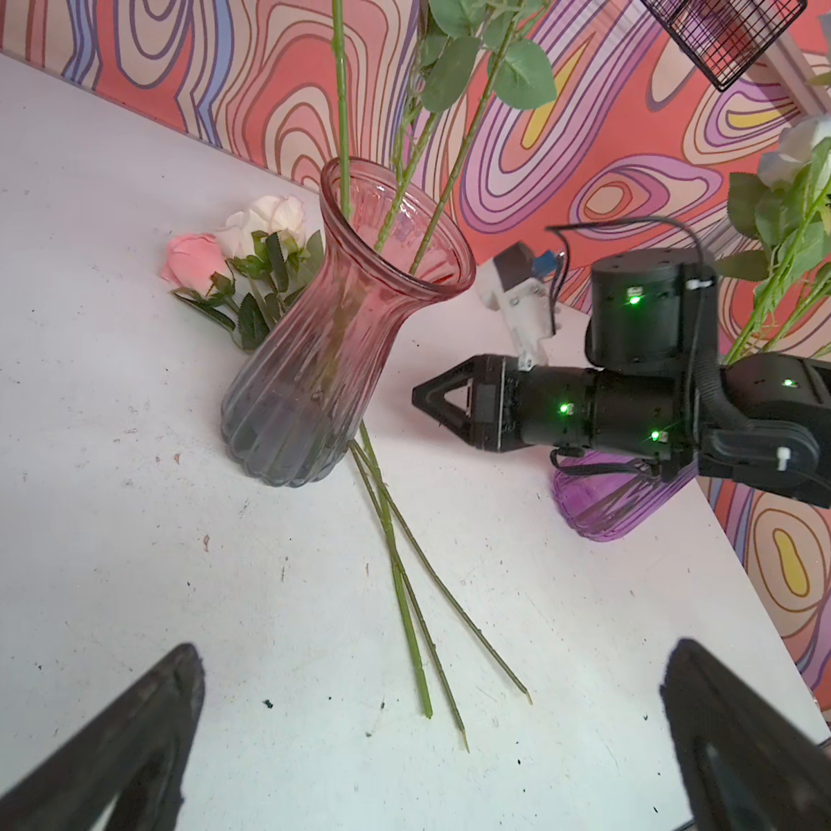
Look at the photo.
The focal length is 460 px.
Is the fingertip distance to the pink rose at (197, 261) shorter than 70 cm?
yes
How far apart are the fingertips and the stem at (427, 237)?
241 mm
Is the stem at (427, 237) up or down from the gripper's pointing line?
up
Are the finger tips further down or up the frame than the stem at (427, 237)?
down
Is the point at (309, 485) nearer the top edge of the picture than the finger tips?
yes
